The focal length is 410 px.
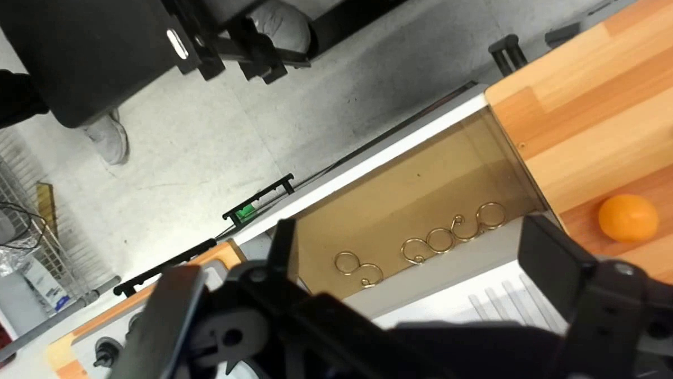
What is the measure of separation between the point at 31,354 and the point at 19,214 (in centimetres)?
45.2

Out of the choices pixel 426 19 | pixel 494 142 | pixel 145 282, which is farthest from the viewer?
pixel 426 19

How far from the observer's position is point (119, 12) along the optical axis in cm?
31.3

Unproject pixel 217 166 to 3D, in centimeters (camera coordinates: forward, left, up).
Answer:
(117.1, 33.6, 6.5)

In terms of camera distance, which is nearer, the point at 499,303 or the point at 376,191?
the point at 499,303

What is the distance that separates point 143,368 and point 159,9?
0.24 meters

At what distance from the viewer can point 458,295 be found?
1.439ft

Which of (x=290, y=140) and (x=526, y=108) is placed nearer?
(x=526, y=108)

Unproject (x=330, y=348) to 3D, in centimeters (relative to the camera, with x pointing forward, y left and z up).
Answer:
(8.1, 0.1, -3.1)

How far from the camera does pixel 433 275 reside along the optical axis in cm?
49.7

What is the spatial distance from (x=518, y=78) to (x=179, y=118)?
100.2cm

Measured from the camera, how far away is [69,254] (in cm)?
139.7

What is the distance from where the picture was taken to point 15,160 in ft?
4.51

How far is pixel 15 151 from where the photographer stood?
1.37 meters

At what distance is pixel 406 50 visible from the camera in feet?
3.12

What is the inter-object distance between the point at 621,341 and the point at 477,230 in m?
0.47

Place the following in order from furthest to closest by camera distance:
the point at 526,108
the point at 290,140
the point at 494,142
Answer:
1. the point at 290,140
2. the point at 494,142
3. the point at 526,108

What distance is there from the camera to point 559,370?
0.07 metres

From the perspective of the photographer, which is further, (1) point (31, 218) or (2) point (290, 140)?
(1) point (31, 218)

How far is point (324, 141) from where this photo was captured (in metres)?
1.06

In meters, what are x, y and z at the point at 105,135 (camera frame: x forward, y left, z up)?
(1.211, 0.672, 0.157)

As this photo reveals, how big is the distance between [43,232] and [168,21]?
4.554 feet
